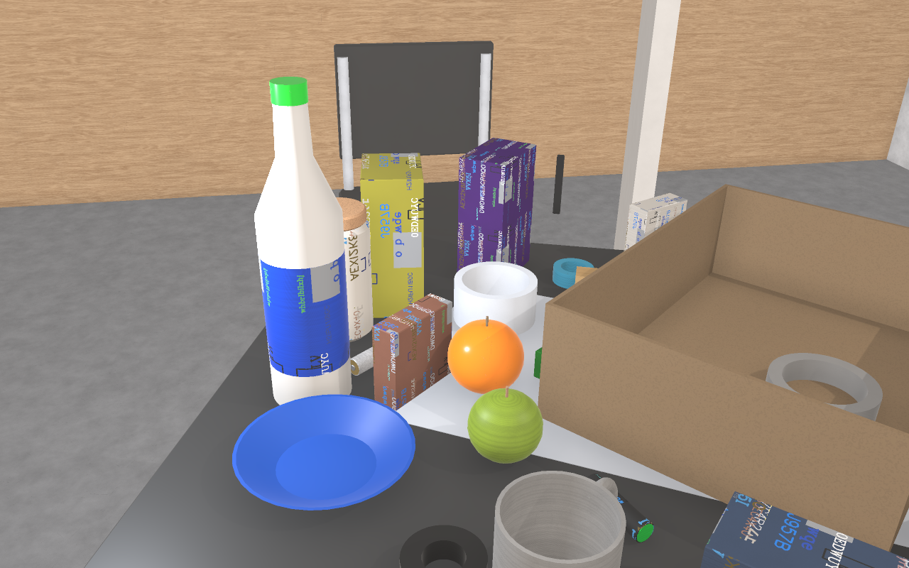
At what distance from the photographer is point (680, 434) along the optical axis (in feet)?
2.143

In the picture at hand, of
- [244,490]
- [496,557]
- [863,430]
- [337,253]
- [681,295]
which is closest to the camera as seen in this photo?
[496,557]

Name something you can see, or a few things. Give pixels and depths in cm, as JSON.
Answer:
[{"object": "box", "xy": [411, 350], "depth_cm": 74.3}]

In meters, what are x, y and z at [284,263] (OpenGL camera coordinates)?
(-0.145, 0.018, -0.680)

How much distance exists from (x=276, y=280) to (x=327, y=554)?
0.233m

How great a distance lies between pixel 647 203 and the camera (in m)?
1.006

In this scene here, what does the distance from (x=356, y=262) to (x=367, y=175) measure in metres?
0.097

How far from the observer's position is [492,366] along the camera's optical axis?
2.432ft

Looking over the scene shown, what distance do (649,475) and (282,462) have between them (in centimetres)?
31.1

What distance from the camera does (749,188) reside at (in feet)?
11.850

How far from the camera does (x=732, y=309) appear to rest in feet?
3.063

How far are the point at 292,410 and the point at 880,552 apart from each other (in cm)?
47.1

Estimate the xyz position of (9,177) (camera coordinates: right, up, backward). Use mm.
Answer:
(-1798, 432, -3232)

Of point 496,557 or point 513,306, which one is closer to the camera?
point 496,557

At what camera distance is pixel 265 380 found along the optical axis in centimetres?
79.7

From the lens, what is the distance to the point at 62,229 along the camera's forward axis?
10.131 ft

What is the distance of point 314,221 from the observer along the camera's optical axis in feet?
2.197

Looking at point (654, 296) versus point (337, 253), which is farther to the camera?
point (654, 296)
